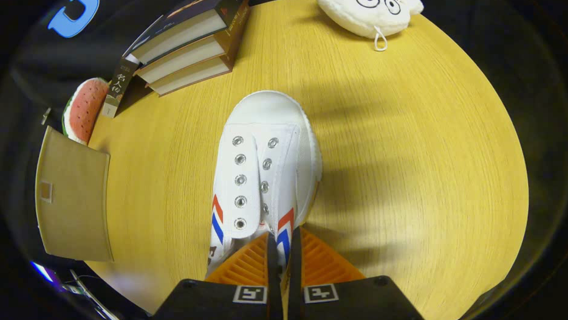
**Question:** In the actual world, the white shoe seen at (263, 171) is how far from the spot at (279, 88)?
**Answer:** 13.7 centimeters

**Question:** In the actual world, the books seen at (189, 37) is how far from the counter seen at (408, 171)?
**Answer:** 31.3 centimeters

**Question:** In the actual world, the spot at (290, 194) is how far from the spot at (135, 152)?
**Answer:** 31.0 centimeters

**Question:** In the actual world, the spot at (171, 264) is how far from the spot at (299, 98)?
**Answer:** 29.3 centimeters

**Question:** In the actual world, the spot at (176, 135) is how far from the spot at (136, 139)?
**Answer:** 12.6 centimeters

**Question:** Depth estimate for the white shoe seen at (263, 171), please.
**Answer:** 14.7 centimeters

